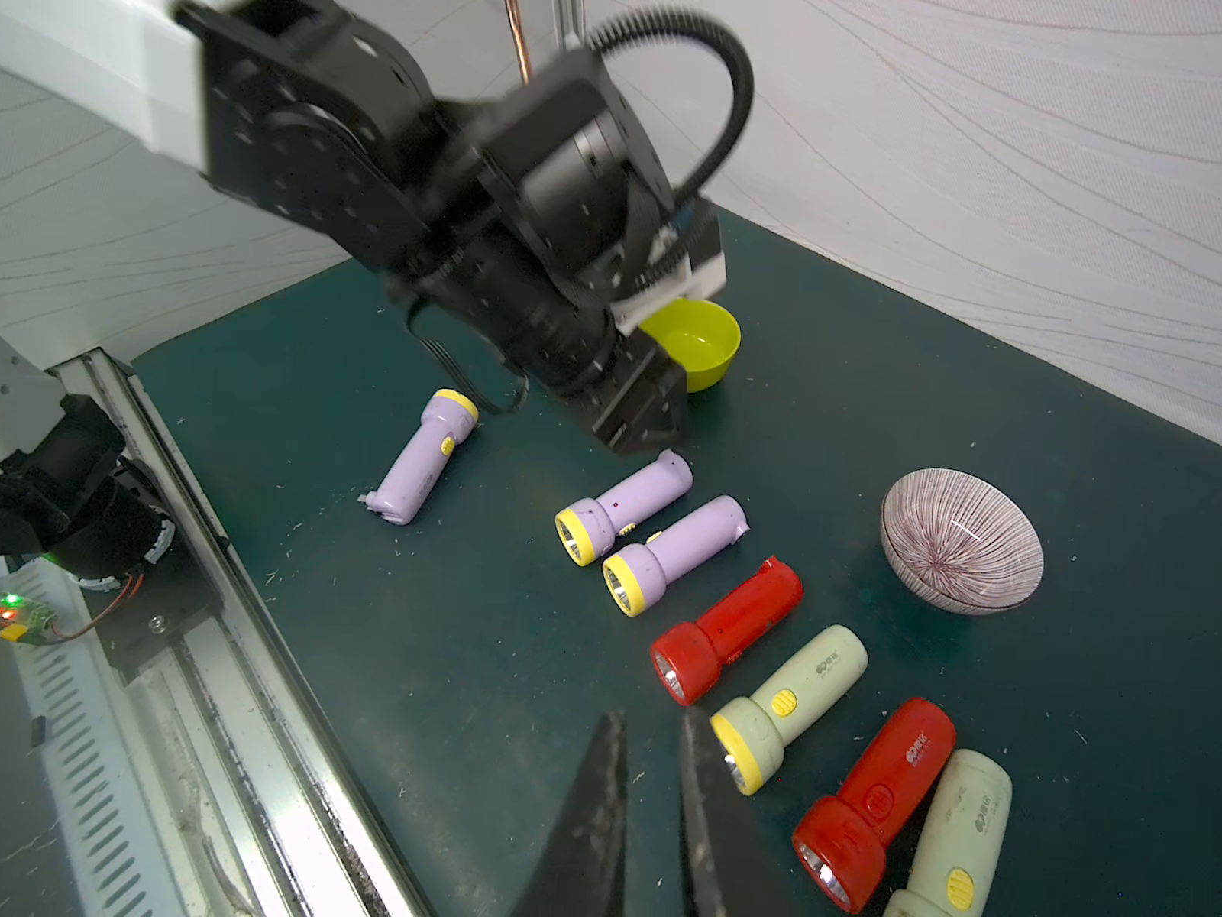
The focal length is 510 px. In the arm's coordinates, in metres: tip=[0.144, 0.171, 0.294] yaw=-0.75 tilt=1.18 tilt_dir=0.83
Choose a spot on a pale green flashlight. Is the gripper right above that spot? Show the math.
Pale green flashlight: pixel (783, 715)
Where the gripper would land: (648, 870)
Error right in the image ≈ 0.085 m
Error up in the image ≈ 0.071 m
Image right, in the arm's axes = (cos(yaw), sin(yaw)) = (cos(-0.75), sin(-0.75)) = (0.732, -0.682)
Image up, in the arm's axes = (-sin(yaw), cos(yaw)) = (0.682, 0.732)
Move = error right × image right + error up × image up = 0.085 × (0.732, -0.682) + 0.071 × (0.682, 0.732) = (0.111, -0.006) m
Goal = tip + move = (0.144, 0.171) + (0.111, -0.006) = (0.255, 0.165) m
Distance to move = √(0.111² + (-0.006)²) = 0.111 m
Lined up (within 0.02 m)? 0.111 ≥ 0.02, so no
